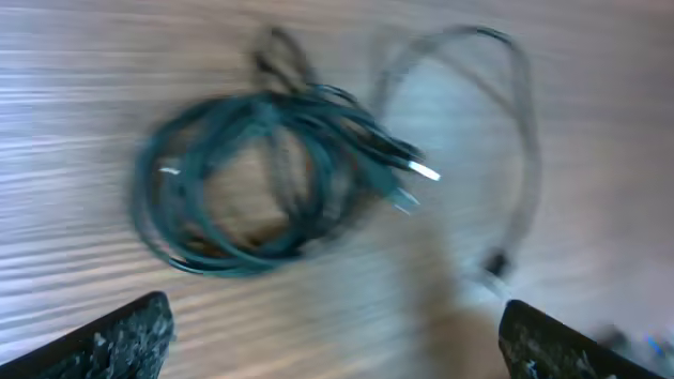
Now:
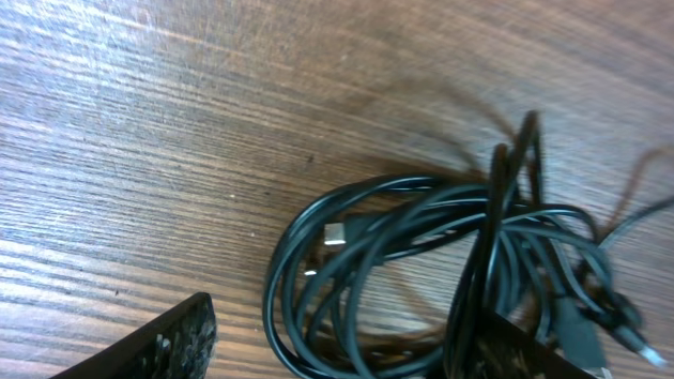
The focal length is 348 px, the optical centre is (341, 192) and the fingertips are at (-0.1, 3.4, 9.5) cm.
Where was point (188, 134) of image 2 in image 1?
[19, 124]
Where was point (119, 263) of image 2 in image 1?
[13, 244]
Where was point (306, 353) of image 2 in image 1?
[192, 256]
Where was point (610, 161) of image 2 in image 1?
[353, 51]
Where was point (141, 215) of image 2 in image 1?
[13, 200]
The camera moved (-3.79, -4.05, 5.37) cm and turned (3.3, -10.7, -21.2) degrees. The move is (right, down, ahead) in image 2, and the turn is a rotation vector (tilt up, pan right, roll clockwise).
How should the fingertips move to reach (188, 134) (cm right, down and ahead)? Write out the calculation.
Match in image 1: (19, 124)
Lens distortion: small
Corrected for the turn = (19, 124) rotated by (-3.3, 10.7, 21.2) degrees = (160, 66)
Parallax in y = 66 − 134 = -68 px
Pixels from centre = 66 − 192 = -126 px
Depth = (focal length × move down − pixels from centre × move ahead) ÷ parallax = (348 × (-4.05) − (-126) × 5.37) ÷ (-68) = (-1409.4 − (-676.62)) ÷ (-68) = -732.78 ÷ (-68) = 10.8 cm
Right of the camera = (x − centre x) × depth ÷ focal length = (188 − 341) × 10.8 ÷ 348 = -4.7 cm
Down from the camera = (y − centre y) × depth ÷ focal length = (134 − 192) × 10.8 ÷ 348 = -1.8 cm
Offset = (right, down, depth) − fingertips = (-4.7, -1.8, 10.8) − (-0.1, 3.4, 9.5) = (-4.6, -5.2, 1.3) cm
Between the fingers? no
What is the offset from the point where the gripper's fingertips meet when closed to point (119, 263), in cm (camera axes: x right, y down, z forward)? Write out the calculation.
Match in image 1: (13, 244)
Lens distortion: small
Corrected for the turn = (13, 244) rotated by (-3.3, 10.7, 21.2) degrees = (117, 161)
Parallax in y = 161 − 263 = -102 px
Pixels from centre = 161 − 192 = -31 px
Depth = (focal length × move down − pixels from centre × move ahead) ÷ parallax = (348 × (-4.05) − (-31) × 5.37) ÷ (-102) = (-1409.4 − (-166.47)) ÷ (-102) = -1242.93 ÷ (-102) = 12.2 cm
Right of the camera = (x − centre x) × depth ÷ focal length = (119 − 341) × 12.2 ÷ 348 = -7.8 cm
Down from the camera = (y − centre y) × depth ÷ focal length = (263 − 192) × 12.2 ÷ 348 = 2.5 cm
Offset = (right, down, depth) − fingertips = (-7.8, 2.5, 12.2) − (-0.1, 3.4, 9.5) = (-7.7, -0.9, 2.7) cm
Between the fingers? no
